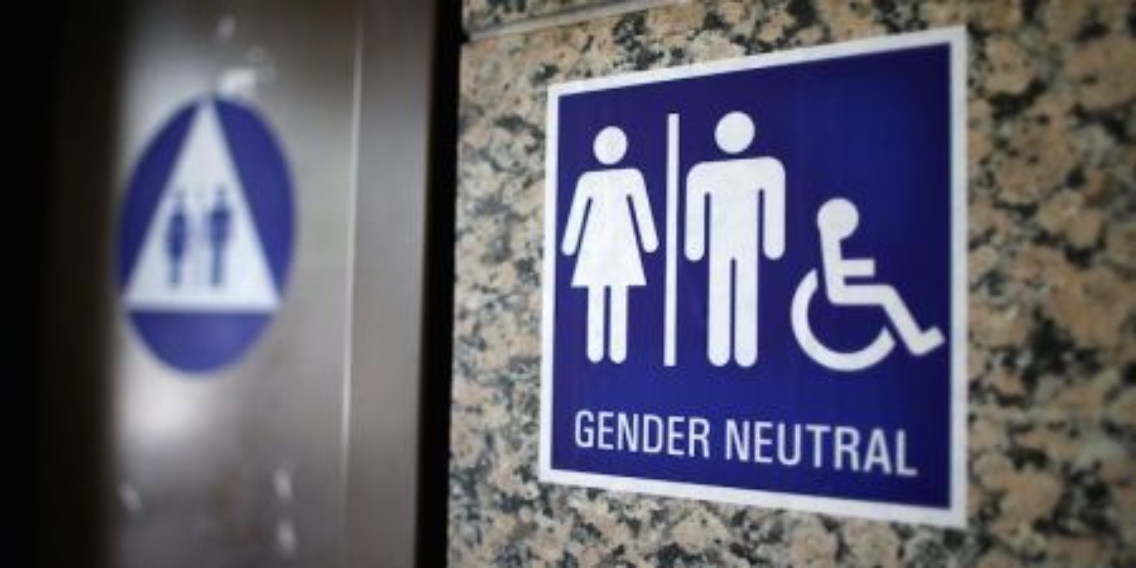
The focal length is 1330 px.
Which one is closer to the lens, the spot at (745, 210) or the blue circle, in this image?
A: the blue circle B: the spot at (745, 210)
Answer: B
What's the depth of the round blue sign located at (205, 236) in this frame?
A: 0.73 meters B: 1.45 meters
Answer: B
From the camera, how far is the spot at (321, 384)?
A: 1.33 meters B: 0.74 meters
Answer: A
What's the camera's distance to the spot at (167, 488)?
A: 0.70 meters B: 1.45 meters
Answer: B
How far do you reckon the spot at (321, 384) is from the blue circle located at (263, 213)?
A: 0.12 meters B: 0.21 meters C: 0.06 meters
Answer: B
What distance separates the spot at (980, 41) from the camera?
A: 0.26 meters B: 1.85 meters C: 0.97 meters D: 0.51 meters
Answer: C
